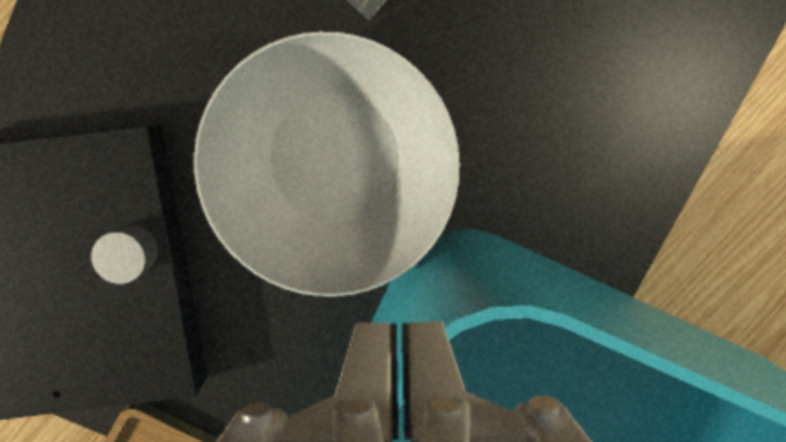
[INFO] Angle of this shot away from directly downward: 10°
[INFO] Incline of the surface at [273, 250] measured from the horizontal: 66°
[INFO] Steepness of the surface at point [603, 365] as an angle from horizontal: 0°
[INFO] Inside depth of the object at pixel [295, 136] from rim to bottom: 66 mm
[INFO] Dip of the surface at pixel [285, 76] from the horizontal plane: 57°
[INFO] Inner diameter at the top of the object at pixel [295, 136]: 146 mm
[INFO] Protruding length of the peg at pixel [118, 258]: 26 mm
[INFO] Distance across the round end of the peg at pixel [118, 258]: 31 mm
